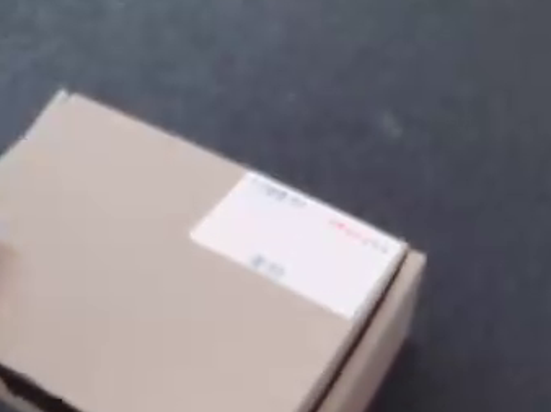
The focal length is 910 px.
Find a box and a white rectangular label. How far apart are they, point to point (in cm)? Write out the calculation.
Box: at (186, 316), depth ≈ 32.9 cm
White rectangular label: at (284, 235), depth ≈ 33.9 cm
Difference across the image ≈ 4.8 cm
Depth difference = 33.9 − 32.9 = 1.0 cm
Straight-line distance = √(difference across the image² + depth difference²) = √(4.8² + 1.0²) = 4.9 cm
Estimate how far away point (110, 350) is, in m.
0.329
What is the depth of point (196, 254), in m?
0.338
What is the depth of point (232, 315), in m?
0.327
